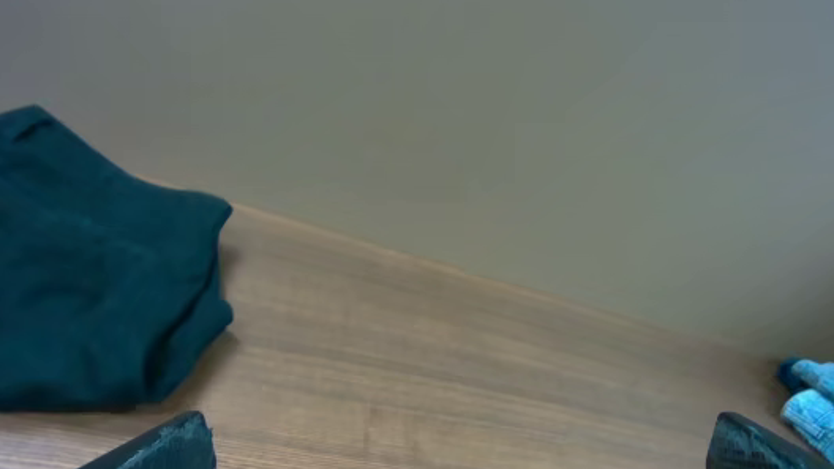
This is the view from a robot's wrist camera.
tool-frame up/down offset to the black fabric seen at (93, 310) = down: 9.7 cm
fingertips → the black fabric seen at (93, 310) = 31.8 cm
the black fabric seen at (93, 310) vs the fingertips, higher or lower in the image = higher
